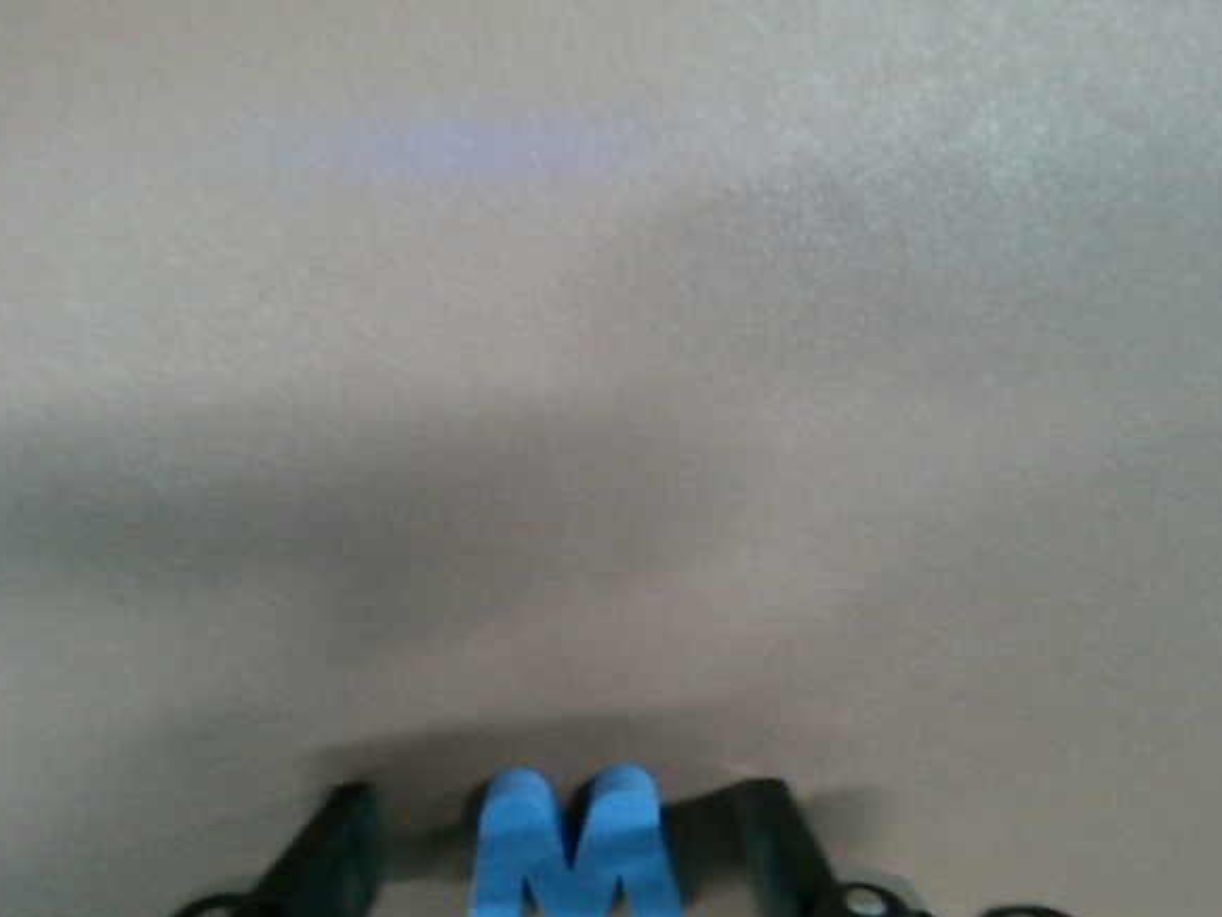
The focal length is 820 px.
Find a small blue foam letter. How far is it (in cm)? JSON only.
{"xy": [520, 840], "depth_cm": 14.3}
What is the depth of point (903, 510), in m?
0.14
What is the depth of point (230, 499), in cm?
13.7
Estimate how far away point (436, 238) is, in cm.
12.8
